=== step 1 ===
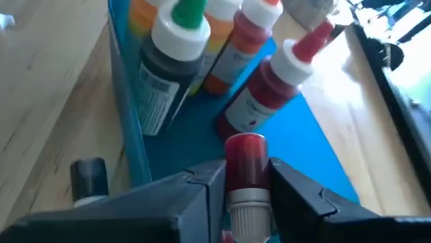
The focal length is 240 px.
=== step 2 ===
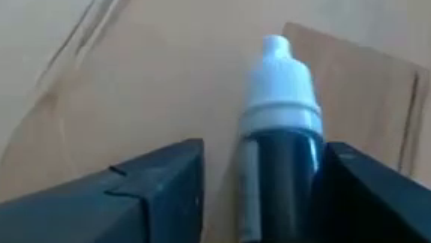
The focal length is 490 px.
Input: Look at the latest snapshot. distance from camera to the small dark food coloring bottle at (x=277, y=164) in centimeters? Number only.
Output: 10
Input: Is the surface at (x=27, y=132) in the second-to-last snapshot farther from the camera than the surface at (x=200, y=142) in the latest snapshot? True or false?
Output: true
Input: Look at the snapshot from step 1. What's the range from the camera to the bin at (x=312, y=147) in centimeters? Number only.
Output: 17
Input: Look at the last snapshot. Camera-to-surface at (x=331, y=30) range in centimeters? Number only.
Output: 12
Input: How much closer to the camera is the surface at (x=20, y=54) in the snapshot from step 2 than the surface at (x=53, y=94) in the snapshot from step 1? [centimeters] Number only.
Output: 5
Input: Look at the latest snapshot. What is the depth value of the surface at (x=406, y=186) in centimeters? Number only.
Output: 8
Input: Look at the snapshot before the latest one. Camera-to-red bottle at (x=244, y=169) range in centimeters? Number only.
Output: 9
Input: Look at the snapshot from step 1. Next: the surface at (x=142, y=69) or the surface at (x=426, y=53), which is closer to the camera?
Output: surface at (x=142, y=69)
